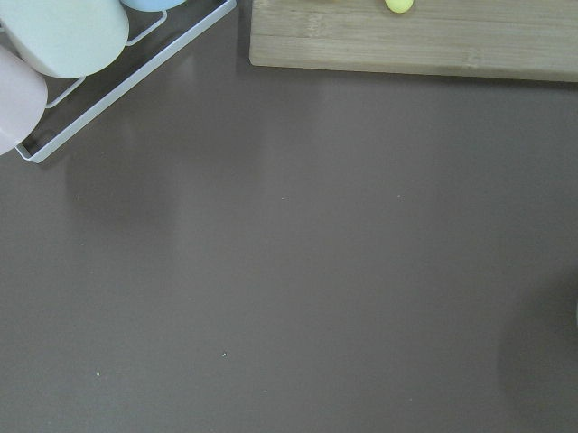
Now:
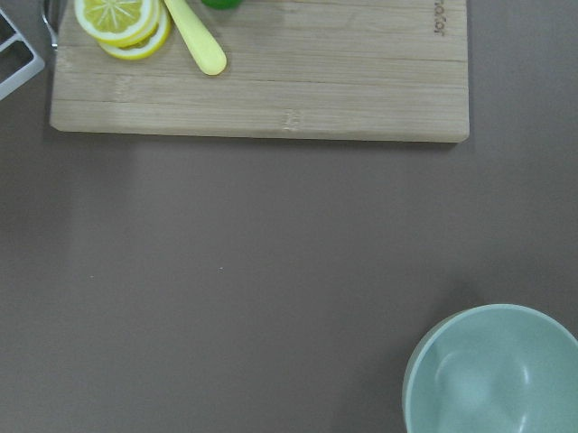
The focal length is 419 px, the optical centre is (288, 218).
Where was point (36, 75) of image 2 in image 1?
[229, 13]
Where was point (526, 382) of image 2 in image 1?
out of view
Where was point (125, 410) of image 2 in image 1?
[310, 319]
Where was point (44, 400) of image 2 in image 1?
[239, 307]
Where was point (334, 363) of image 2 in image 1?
[502, 287]
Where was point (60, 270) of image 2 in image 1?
[253, 192]
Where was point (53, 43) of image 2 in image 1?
out of view
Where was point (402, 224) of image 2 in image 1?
[570, 160]
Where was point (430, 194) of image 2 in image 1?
out of view
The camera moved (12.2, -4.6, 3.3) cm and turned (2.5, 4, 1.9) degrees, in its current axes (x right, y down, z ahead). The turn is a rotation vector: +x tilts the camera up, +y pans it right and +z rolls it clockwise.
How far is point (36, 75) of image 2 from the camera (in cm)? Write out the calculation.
Same point in image 1: (229, 13)
Lens distortion: small
With the camera's turn undone = (229, 13) rotated by (-2.5, -4, -1.9) degrees = (194, 35)
Shift in x = 194 − 36 = 158 px
Pixels from centre = 194 − 288 = -94 px
Depth = (focal length × move right − pixels from centre × move ahead) ÷ shift = (419 × 12.2 − (-94) × 3.3) ÷ 158 = (5111.8 − (-310.2)) ÷ 158 = 5422 ÷ 158 = 34.3 cm
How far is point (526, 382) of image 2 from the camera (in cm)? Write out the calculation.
Same point in image 1: out of view, so can't triangulate
Depth ≈ 32.6 cm
